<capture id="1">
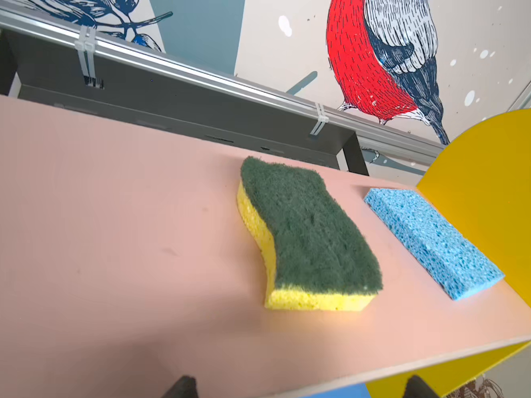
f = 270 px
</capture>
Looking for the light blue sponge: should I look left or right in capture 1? right
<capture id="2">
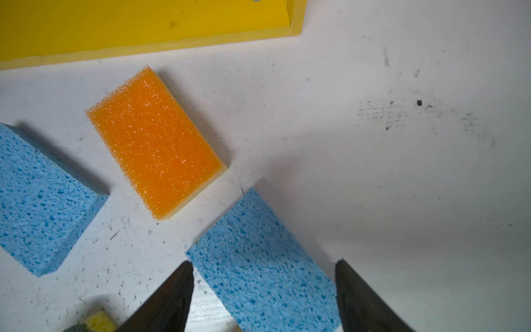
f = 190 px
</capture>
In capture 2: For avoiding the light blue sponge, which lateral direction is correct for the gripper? right
